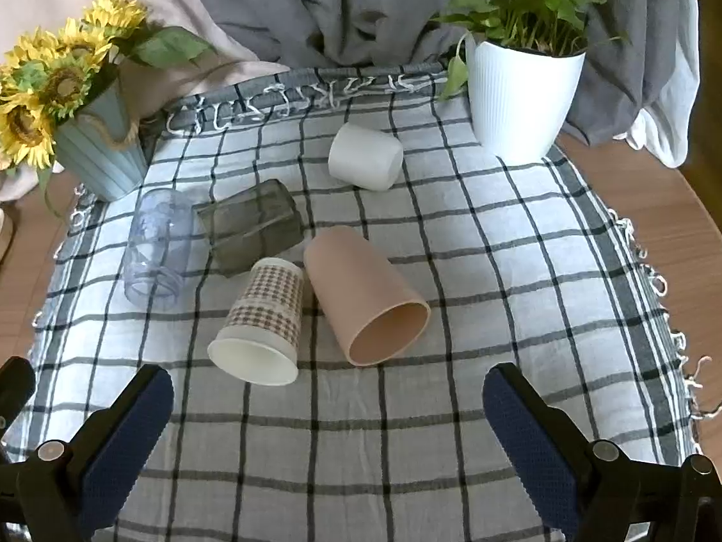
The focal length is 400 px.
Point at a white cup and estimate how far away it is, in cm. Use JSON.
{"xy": [364, 154], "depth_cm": 39.9}
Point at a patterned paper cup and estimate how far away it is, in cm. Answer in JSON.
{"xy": [262, 323], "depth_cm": 28.7}
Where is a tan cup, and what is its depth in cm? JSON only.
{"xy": [364, 302], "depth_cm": 27.9}
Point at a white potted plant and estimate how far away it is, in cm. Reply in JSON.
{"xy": [525, 104], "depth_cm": 35.8}
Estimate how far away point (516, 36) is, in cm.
34.1
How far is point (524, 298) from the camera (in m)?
0.327
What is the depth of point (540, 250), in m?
0.353
